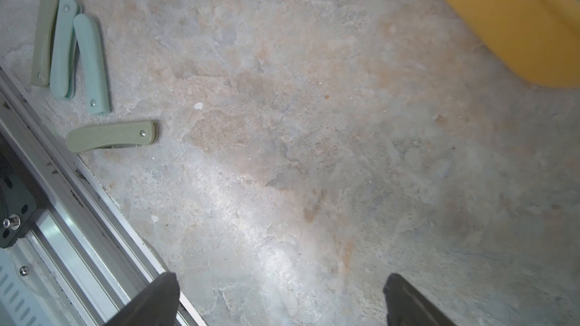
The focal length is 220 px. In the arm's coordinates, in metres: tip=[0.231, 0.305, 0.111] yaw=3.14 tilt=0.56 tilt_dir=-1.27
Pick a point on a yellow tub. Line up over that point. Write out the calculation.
Yellow tub: at (529, 19)
Spot straight below the gripper: (301, 224)
Offset right in the picture: about 0.132 m
Offset up in the picture: about 0.123 m
Picture right, in the arm's axes = (cos(yaw), sin(yaw)) = (cos(3.14), sin(3.14)) = (-1.000, 0.002)
Picture up, in the arm's axes = (-sin(yaw), cos(yaw)) = (-0.002, -1.000)
Move = offset right * picture right + offset up * picture up = 0.132 * (-1.000, 0.002) + 0.123 * (-0.002, -1.000) = (-0.132, -0.123) m
New position = tip + move = (0.231, 0.305) + (-0.132, -0.123) = (0.099, 0.182) m
Distance to move = sqrt((-0.132)^2 + (-0.123)^2) = 0.180 m
Lined up to begin with (within 0.02 m)? 0.180 >= 0.02, so no
